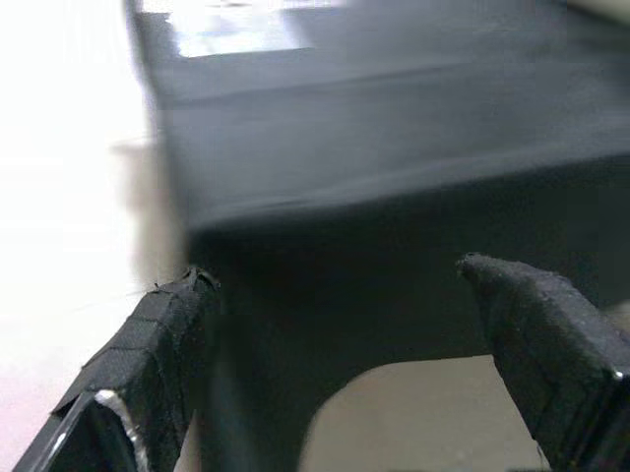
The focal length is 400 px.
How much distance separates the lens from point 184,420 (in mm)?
82

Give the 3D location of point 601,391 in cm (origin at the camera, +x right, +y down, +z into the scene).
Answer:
(4.2, 2.3, 5.9)

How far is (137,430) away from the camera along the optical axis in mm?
64

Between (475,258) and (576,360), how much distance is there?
4.5 cm

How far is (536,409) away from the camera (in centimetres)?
7.5

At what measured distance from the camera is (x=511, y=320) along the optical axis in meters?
0.082

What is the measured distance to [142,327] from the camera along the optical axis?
0.236 feet

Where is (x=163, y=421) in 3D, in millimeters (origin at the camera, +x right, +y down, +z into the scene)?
(-28, 33, 72)

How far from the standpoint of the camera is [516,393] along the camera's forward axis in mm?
84

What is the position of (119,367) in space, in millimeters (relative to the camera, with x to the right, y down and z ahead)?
(-32, 21, 64)

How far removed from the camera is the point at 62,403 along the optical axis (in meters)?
0.061

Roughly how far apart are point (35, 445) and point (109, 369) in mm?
13

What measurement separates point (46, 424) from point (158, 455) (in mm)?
21

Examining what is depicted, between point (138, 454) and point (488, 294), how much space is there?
0.251ft

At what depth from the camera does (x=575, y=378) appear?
2.50 inches

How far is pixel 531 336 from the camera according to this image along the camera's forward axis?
0.075m
